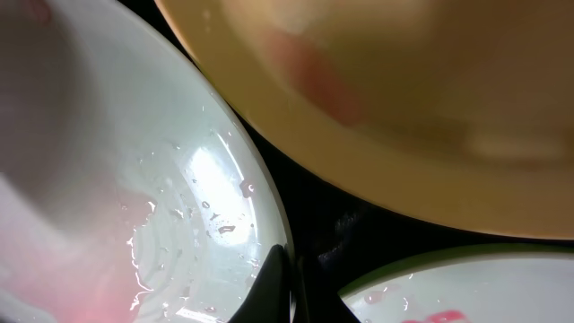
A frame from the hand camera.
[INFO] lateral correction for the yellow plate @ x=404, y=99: Right.
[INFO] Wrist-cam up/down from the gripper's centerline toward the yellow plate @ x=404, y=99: Up.
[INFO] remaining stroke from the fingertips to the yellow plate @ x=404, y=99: 0.6 inches.
